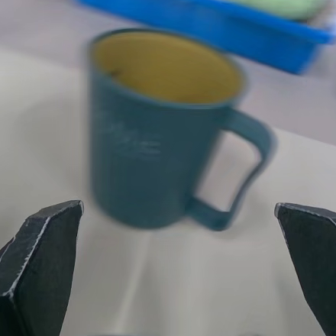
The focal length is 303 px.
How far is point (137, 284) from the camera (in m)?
0.160
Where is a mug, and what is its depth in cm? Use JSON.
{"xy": [152, 124], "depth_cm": 12.4}
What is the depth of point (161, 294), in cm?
15.8
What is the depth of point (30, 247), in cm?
6.6
